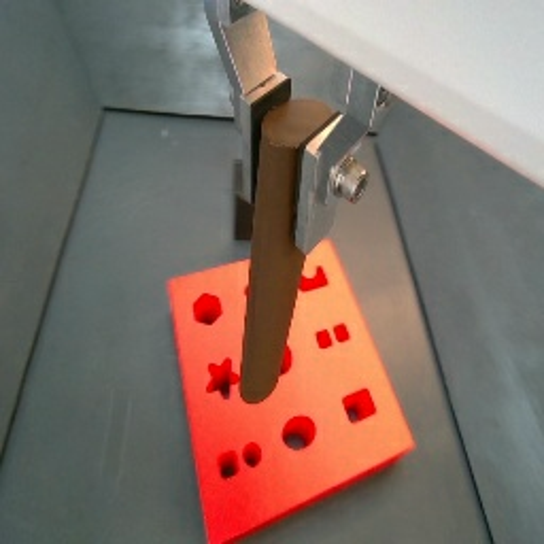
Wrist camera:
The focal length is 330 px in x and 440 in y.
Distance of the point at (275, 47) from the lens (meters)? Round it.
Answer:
0.65
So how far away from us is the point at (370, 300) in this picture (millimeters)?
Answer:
501
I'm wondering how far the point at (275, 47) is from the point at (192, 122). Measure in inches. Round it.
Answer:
8
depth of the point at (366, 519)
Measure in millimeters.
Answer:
364
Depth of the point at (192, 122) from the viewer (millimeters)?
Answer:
645
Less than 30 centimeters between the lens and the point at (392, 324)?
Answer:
no
